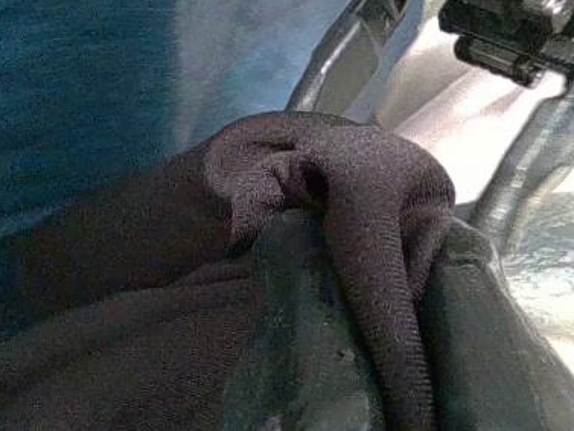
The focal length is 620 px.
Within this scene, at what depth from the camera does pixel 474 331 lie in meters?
0.07

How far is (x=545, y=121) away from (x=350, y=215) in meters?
0.12

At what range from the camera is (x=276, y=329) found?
0.219 feet

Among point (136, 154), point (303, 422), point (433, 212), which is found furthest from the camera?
point (136, 154)

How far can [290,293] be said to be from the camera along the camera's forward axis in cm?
7.0

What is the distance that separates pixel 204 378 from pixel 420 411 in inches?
1.99

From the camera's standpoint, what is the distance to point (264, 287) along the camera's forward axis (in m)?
0.07

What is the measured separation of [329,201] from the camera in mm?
81

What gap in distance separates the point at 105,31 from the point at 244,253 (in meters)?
0.14

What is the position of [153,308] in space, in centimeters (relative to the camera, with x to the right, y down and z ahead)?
(-2.5, 1.8, 12.1)

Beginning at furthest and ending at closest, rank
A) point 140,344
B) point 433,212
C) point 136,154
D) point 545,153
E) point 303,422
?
1. point 136,154
2. point 545,153
3. point 140,344
4. point 433,212
5. point 303,422

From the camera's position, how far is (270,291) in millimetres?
72

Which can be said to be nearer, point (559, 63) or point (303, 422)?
point (303, 422)

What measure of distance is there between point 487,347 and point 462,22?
160mm

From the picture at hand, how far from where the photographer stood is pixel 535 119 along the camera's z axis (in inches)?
6.78

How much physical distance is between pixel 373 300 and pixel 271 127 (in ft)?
0.18

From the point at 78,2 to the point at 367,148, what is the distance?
15.2 centimetres

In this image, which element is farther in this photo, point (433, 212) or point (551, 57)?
point (551, 57)

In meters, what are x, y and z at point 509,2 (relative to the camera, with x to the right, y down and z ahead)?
(0.062, -0.060, 0.166)

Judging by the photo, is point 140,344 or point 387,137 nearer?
point 387,137

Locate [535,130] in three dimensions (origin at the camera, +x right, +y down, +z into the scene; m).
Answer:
(0.070, -0.024, 0.170)

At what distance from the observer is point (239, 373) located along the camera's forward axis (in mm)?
69

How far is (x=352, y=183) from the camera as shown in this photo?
0.08m
